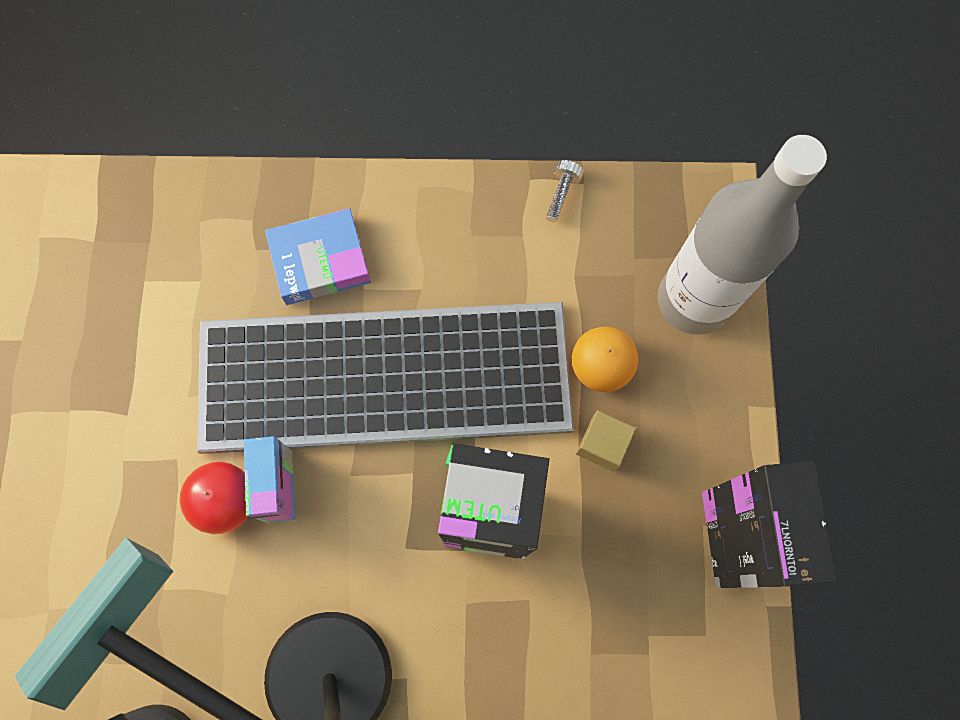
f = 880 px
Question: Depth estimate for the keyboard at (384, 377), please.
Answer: Approximately 849mm.

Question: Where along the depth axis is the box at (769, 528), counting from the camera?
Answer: Approximately 658mm.

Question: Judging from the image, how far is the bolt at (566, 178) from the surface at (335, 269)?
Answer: Approximately 252mm.

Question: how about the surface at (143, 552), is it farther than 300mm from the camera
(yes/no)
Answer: Yes.

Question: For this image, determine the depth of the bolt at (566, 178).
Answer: Approximately 899mm.

